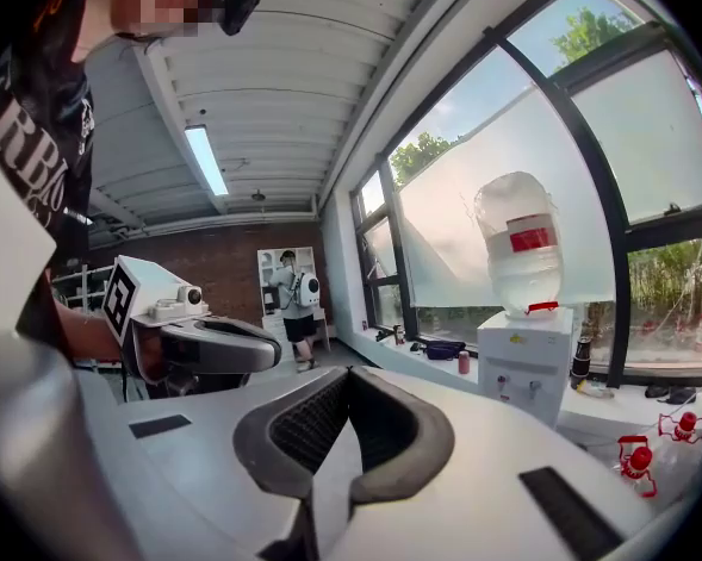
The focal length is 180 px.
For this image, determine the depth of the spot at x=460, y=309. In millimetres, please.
About 1359 millimetres from the camera.
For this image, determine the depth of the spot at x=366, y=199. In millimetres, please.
About 2606 millimetres from the camera.
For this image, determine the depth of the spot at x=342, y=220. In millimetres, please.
About 2775 millimetres from the camera.
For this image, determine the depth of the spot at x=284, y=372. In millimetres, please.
About 2294 millimetres from the camera.
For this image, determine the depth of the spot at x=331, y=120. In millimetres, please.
About 1664 millimetres from the camera.
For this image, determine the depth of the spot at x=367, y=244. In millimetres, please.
About 2751 millimetres from the camera.
